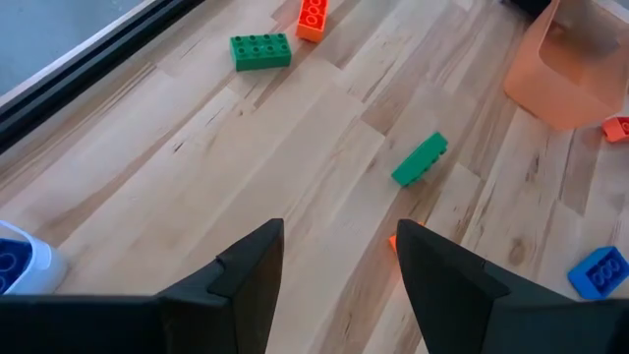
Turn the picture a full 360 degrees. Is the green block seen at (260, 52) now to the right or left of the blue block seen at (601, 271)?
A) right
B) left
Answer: B
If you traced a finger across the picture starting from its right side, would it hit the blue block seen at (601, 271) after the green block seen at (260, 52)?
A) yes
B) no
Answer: B
